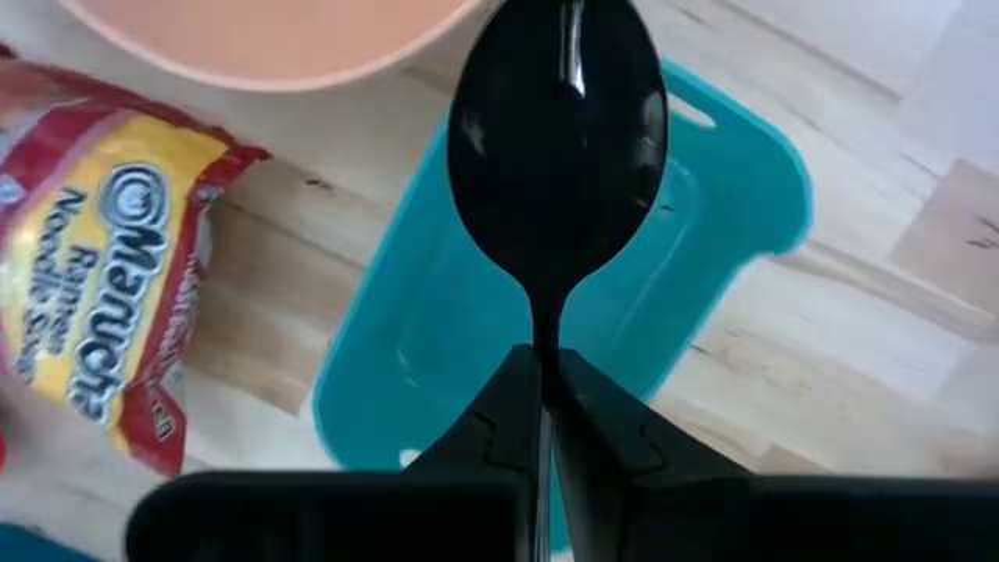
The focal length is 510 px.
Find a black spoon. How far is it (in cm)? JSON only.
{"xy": [556, 133], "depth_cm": 9.2}
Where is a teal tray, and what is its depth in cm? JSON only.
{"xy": [439, 317], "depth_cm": 21.1}
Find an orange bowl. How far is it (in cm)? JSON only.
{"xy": [266, 46], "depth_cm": 13.8}
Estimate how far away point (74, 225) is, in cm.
15.8
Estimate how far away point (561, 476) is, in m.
0.088
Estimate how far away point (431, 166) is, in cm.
15.0
